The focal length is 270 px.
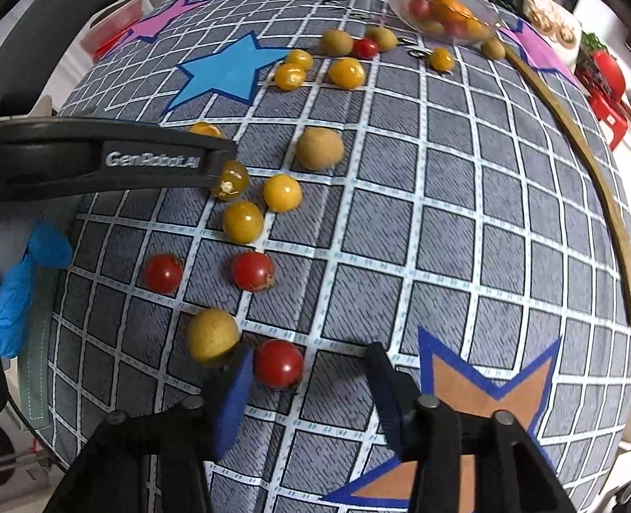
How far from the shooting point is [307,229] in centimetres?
14.1

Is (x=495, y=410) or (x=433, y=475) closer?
(x=433, y=475)

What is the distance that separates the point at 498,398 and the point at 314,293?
118mm

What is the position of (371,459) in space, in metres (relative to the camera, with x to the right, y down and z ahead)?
(0.029, 0.100, 0.106)

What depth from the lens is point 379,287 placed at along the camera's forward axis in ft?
0.428

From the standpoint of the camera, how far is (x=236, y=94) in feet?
0.578

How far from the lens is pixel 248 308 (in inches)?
5.18

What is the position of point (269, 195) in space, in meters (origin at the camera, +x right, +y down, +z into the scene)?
(-0.023, -0.031, 0.134)

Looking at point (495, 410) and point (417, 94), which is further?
point (417, 94)

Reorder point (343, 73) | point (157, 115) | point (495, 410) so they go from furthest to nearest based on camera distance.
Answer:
point (157, 115)
point (343, 73)
point (495, 410)

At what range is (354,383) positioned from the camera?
0.118 meters

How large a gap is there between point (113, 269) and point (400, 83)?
0.243 meters

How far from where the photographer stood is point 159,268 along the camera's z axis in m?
0.124

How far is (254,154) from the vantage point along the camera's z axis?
6.17 inches

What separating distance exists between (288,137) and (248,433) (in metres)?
0.171

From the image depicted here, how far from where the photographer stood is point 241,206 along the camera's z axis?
12.7 centimetres

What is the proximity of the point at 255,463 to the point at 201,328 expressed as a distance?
78mm
